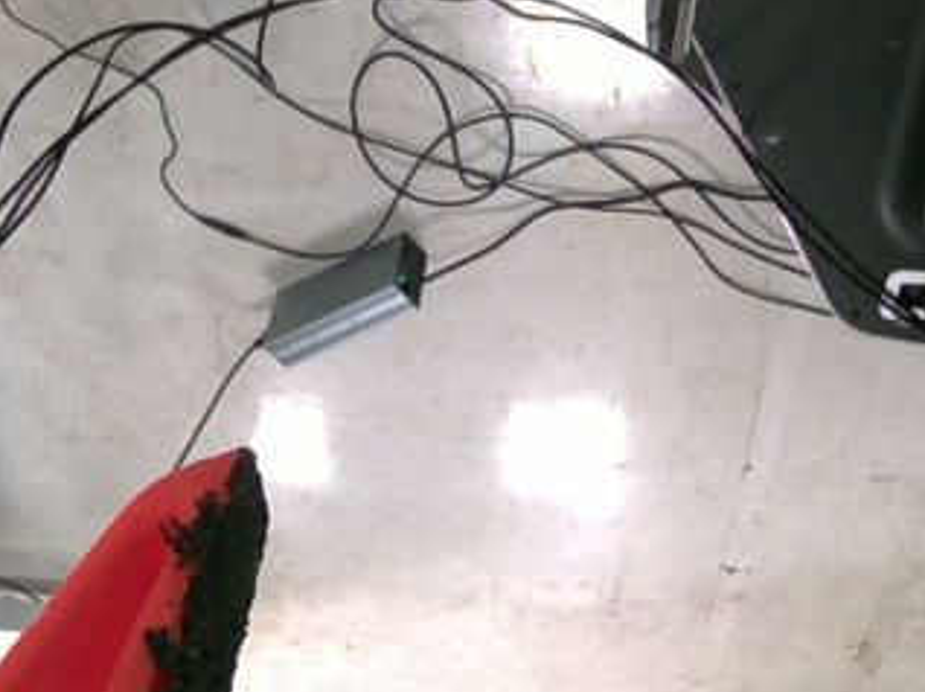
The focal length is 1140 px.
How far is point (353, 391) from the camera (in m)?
1.588
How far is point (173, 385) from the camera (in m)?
1.592
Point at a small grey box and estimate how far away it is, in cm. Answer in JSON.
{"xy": [370, 286], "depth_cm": 134.2}
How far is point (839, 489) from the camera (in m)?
1.692
